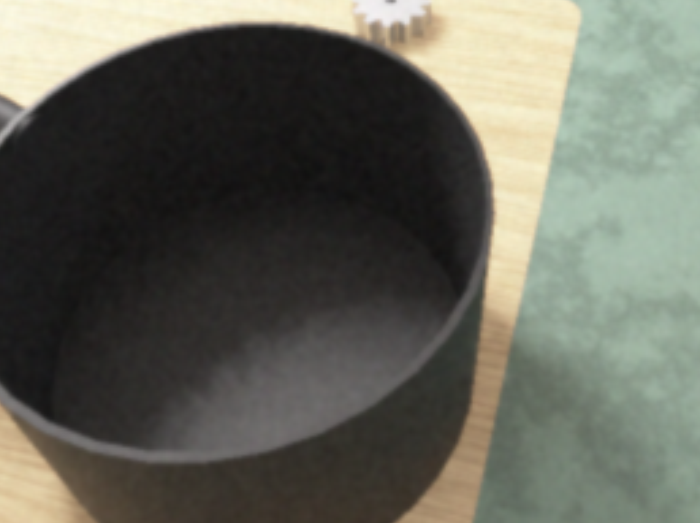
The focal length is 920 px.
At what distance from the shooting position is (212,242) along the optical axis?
0.47 m

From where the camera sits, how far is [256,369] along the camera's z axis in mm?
426

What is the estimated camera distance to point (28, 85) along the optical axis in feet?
1.80

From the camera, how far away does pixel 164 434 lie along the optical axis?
1.348 feet

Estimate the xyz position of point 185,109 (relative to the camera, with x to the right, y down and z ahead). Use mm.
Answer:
(-77, -72, 430)

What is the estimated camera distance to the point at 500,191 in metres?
0.48

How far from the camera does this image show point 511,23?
0.55 m

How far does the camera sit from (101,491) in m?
0.33

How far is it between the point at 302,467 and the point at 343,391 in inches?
4.58

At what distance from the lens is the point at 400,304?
1.443 feet

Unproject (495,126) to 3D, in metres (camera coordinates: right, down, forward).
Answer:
(0.081, -0.075, 0.506)

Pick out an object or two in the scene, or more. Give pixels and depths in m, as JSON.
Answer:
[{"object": "pot", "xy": [207, 275], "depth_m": 0.457}, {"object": "gear", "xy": [392, 9], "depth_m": 0.543}]
